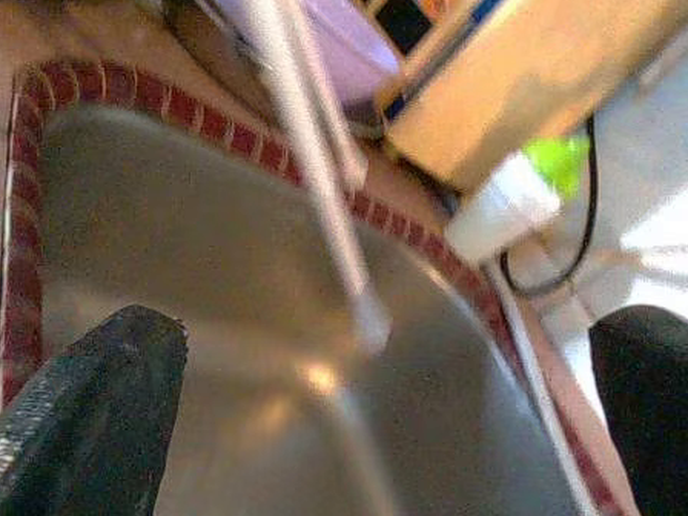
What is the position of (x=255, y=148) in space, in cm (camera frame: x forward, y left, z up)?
(34.9, 5.0, 6.1)

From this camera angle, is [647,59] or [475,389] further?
[647,59]

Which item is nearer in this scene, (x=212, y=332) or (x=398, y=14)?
(x=212, y=332)

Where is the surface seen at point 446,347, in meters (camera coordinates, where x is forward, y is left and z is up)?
(0.435, -0.072, -0.064)

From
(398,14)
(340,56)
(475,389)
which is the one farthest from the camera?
(398,14)

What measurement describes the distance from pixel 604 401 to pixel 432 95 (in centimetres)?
37.1

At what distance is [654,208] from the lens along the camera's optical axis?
46.7 centimetres

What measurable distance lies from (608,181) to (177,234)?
34.2 cm

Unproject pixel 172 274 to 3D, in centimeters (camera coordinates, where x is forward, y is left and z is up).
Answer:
(37.7, 10.5, -1.0)

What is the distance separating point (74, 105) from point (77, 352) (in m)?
0.215

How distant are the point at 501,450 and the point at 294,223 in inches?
7.64

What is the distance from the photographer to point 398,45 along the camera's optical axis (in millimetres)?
471

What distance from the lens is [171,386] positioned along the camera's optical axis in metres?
0.092

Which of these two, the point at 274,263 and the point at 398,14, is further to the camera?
the point at 398,14

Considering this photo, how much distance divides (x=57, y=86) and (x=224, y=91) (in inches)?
4.67

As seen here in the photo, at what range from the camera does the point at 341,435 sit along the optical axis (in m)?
0.456

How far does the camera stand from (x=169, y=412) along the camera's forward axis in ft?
0.299

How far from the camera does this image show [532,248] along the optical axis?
0.512m

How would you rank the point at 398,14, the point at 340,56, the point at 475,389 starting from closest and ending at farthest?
the point at 340,56 < the point at 475,389 < the point at 398,14

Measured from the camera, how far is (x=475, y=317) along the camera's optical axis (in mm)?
432

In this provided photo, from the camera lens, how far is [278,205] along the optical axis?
37.4cm

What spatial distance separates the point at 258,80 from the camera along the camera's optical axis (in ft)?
1.154

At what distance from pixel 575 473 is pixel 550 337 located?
0.149m
